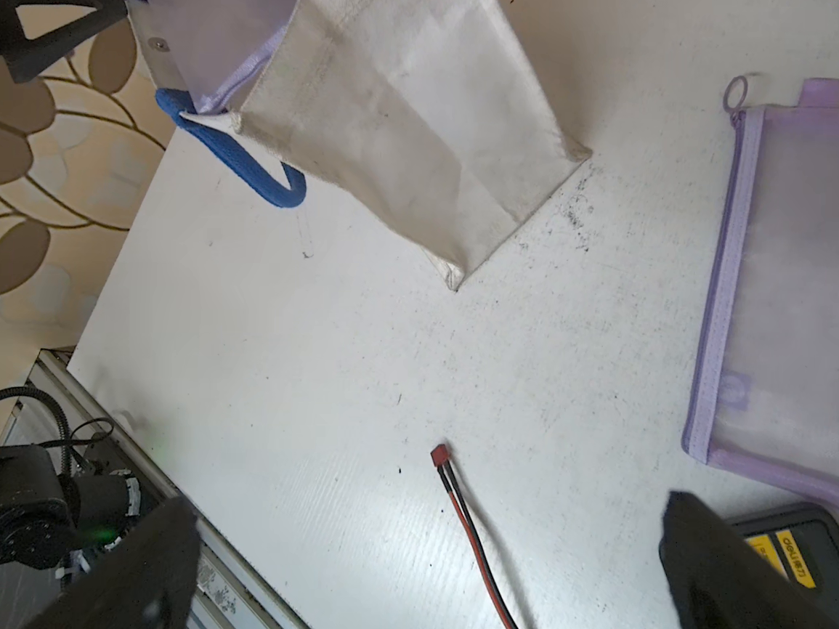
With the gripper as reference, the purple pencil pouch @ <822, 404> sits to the right.
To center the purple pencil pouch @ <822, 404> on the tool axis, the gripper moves 9.1 inches to the right and 4.4 inches down.
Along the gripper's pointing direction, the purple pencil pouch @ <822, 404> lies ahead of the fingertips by 6.0 inches.
